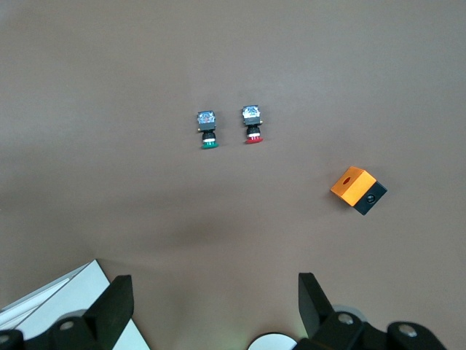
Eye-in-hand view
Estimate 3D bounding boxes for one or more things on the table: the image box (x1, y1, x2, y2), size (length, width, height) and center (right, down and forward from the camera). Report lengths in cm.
- orange and black block: [331, 166, 387, 215]; [7.4, 7.2, 7.8]; [26.3, 2.8, 60.5] cm

